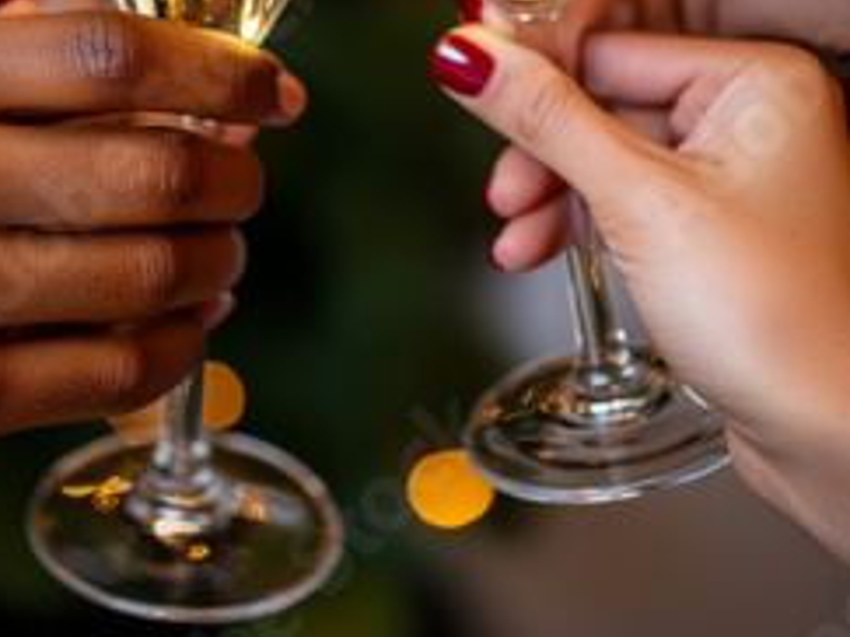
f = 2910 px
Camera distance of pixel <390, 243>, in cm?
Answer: That's 64 centimeters.
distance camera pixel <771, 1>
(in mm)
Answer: Estimated at 670 millimeters.
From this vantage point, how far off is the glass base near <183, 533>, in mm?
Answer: About 587 millimeters from the camera.
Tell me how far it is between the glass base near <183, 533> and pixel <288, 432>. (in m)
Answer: Close to 0.05 meters.
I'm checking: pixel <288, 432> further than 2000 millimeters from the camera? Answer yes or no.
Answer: no
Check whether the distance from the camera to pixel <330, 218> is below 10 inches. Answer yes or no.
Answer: no
